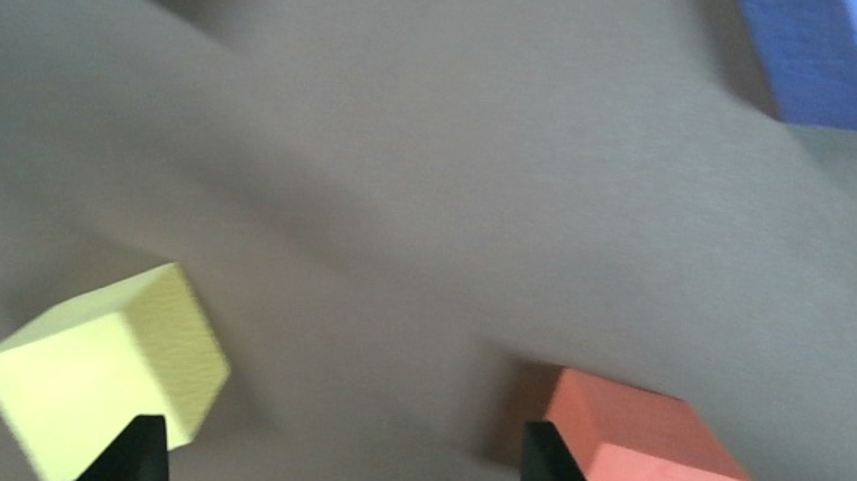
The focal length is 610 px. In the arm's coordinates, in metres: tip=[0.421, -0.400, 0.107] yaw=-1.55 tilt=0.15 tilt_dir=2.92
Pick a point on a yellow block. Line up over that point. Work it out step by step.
Yellow block: at (123, 349)
Where the gripper would land: (369, 301)
Gap right in the image ≈ -0.089 m
Gap up in the image ≈ 0.003 m
Image right, in the arm's axes = (cos(yaw), sin(yaw)) = (cos(-1.55), sin(-1.55)) = (0.021, -1.000)
Image up, in the arm's axes = (-sin(yaw), cos(yaw)) = (1.000, 0.021)
Move = gap right × image right + gap up × image up = -0.089 × (0.021, -1.000) + 0.003 × (1.000, 0.021) = (0.001, 0.089) m
Goal = tip + move = (0.421, -0.400) + (0.001, 0.089) = (0.422, -0.311) m
Distance to move = √(0.001² + 0.089²) = 0.089 m
Lined up to begin with (within 0.02 m)? 0.089 ≥ 0.02, so no
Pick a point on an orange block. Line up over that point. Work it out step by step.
Orange block: at (639, 442)
Where the gripper would land: (369, 301)
Gap right in the image ≈ 0.106 m
Gap up in the image ≈ -0.041 m
Image right, in the arm's axes = (cos(yaw), sin(yaw)) = (cos(-1.55), sin(-1.55)) = (0.021, -1.000)
Image up, in the arm's axes = (-sin(yaw), cos(yaw)) = (1.000, 0.021)
Move = gap right × image right + gap up × image up = 0.106 × (0.021, -1.000) + (-0.041) × (1.000, 0.021) = (-0.039, -0.107) m
Goal = tip + move = (0.421, -0.400) + (-0.039, -0.107) = (0.382, -0.507) m
Distance to move = √((-0.039)² + (-0.107)²) = 0.114 m
Lined up to begin with (within 0.02 m)? 0.114 ≥ 0.02, so no
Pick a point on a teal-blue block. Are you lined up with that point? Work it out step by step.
Teal-blue block: at (809, 5)
Where the gripper would land: (369, 301)
Gap right in the image ≈ 0.153 m
Gap up in the image ≈ 0.120 m
Image right, in the arm's axes = (cos(yaw), sin(yaw)) = (cos(-1.55), sin(-1.55)) = (0.021, -1.000)
Image up, in the arm's axes = (-sin(yaw), cos(yaw)) = (1.000, 0.021)
Move = gap right × image right + gap up × image up = 0.153 × (0.021, -1.000) + 0.120 × (1.000, 0.021) = (0.123, -0.150) m
Goal = tip + move = (0.421, -0.400) + (0.123, -0.150) = (0.544, -0.550) m
Distance to move = √(0.123² + (-0.150)²) = 0.194 m
Lined up (within 0.02 m)? 0.194 ≥ 0.02, so no
